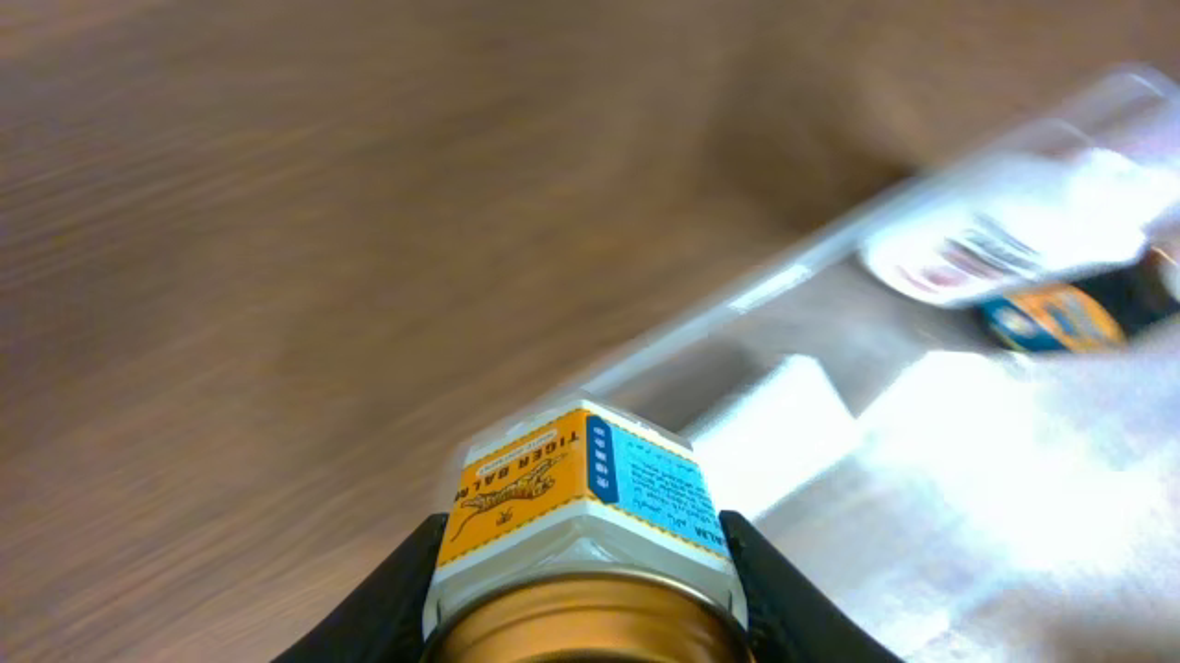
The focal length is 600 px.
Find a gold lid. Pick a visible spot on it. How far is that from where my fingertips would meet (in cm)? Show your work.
Where the fingertips would meet: at (586, 545), depth ≈ 9.5 cm
Gold lid: at (587, 616), depth ≈ 6.6 cm
Ahead = object depth − fingertip depth = 6.6 − 9.5 = -2.9 cm
Right of the fingertips ≈ 0.0 cm
Down from the fingertips ≈ -0.3 cm
Straight-line distance = √(ahead² + right² + down²) = √((-2.9)² + 0.0² + (-0.3)²) = 2.9 cm
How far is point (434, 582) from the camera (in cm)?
7.6
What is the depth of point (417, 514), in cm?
28.1
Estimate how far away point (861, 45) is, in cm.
33.8
